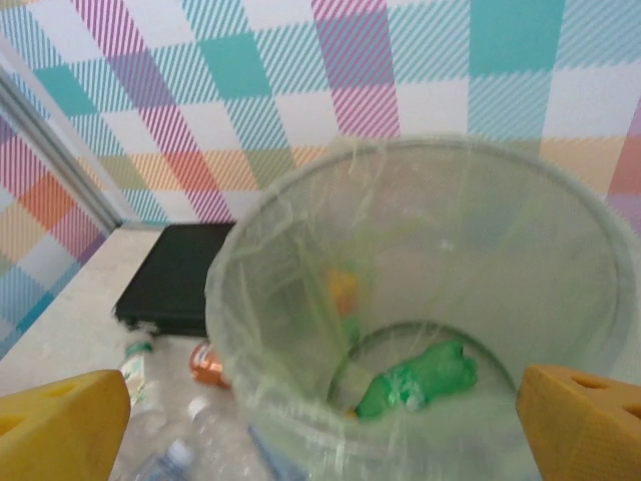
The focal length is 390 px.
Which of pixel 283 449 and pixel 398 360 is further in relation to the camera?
pixel 398 360

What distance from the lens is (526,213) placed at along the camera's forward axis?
31.4 cm

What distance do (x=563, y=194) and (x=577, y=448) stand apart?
244 mm

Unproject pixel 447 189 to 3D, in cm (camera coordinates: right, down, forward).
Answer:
(12.0, -4.7, 35.9)

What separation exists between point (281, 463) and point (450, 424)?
0.295 m

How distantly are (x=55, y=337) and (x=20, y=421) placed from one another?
754 millimetres

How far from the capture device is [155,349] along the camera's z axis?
60.7 centimetres

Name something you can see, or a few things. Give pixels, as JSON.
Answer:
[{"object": "bin", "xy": [271, 330]}]

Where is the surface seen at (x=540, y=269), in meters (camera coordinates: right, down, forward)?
(0.181, 0.022, 0.315)

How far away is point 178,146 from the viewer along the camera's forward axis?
695 millimetres

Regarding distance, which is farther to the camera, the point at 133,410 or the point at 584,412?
the point at 133,410

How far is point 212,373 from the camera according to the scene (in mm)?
499

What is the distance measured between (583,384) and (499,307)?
34.9 centimetres

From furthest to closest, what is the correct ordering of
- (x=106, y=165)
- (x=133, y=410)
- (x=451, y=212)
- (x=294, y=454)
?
(x=106, y=165) > (x=133, y=410) > (x=451, y=212) > (x=294, y=454)

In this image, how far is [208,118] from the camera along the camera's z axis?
0.627 metres

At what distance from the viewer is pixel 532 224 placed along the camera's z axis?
311 millimetres

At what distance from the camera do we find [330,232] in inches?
15.41

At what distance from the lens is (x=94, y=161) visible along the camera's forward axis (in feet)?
2.627
